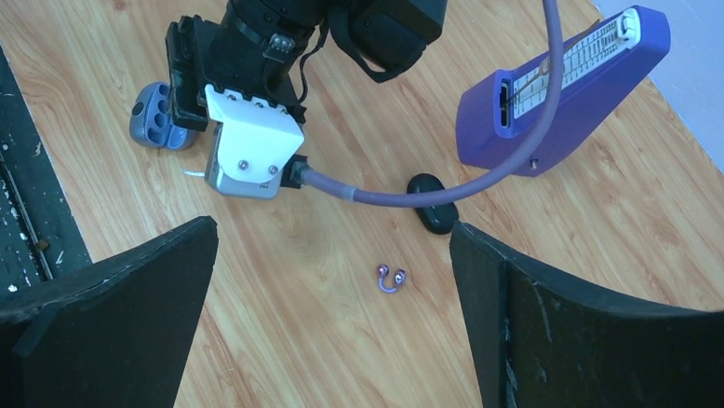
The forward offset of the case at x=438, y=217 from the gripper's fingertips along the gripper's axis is 14.6 cm.
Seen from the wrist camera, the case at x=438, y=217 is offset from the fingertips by 9.6 cm to the right.
